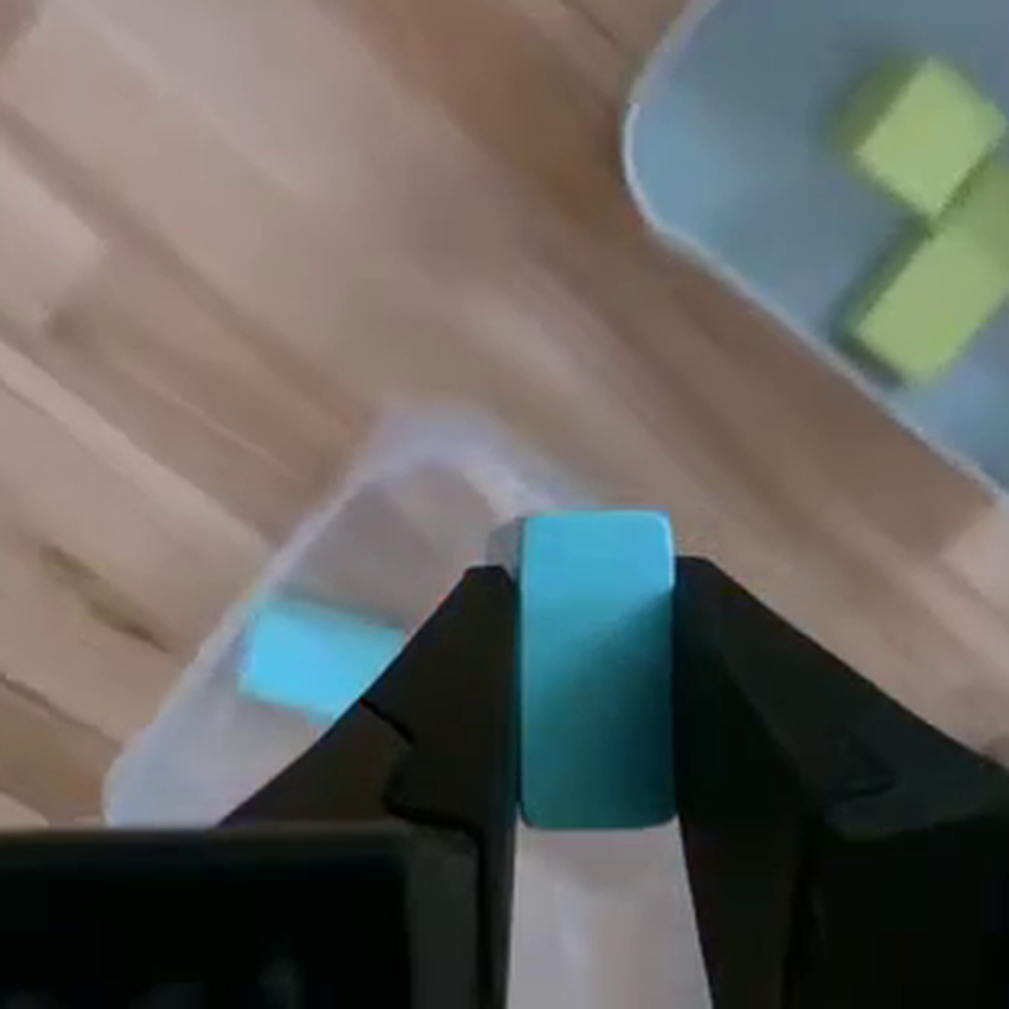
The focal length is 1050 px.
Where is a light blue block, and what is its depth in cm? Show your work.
Pixel: (596, 664)
Opposite edges: (584, 513), (608, 829)
Span in the image = √((608 − 584)² + (829 − 513)²) = 317 px
Real span ≈ 2.8 cm
Depth = focal length × real span / span in the image = 1050 × 2.8 / 317 = 9.3 cm
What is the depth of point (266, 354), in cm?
31.2
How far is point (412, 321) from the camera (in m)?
0.310
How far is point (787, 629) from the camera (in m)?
0.088
